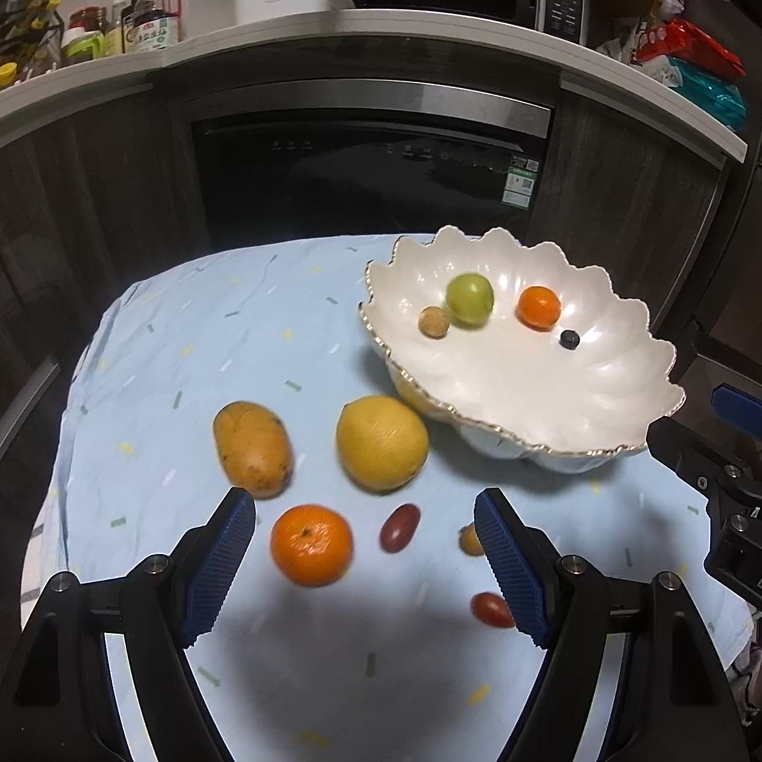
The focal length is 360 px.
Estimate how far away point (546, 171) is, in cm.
40.9
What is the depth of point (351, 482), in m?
0.234
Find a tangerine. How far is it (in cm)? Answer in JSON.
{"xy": [311, 541], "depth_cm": 17.5}
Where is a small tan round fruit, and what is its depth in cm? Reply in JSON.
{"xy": [435, 321], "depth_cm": 30.2}
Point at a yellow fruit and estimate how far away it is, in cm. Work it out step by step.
Position in the image: (383, 443)
Opposite edges: (382, 395), (382, 491)
Size in pixels = 491 − 395 = 96 px
True size ≈ 5.8 cm
Depth = focal length × true size ÷ size in pixels = 360 × 5.8 ÷ 96 = 21.8 cm
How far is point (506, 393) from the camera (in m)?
0.278
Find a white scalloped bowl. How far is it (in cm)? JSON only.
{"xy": [516, 395], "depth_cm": 27.8}
